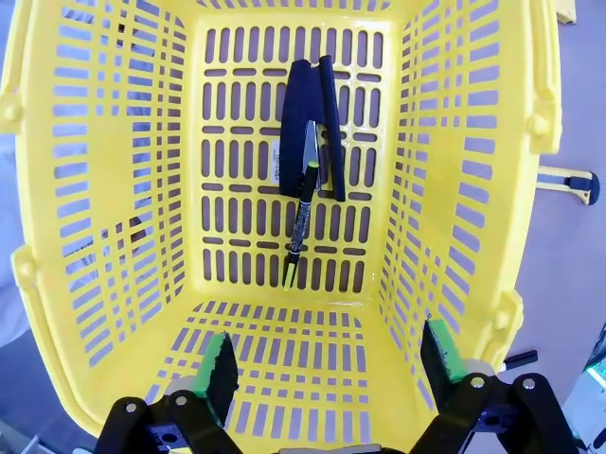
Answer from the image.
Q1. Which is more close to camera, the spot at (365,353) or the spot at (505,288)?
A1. the spot at (505,288)

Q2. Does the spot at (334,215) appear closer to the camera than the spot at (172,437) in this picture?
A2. nope

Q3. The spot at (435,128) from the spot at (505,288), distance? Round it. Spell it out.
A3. five inches

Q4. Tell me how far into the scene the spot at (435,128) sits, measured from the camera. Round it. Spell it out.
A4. eight inches

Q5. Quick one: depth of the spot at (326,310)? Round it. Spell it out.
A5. thirteen inches

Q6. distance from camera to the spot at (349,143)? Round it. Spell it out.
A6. twelve inches

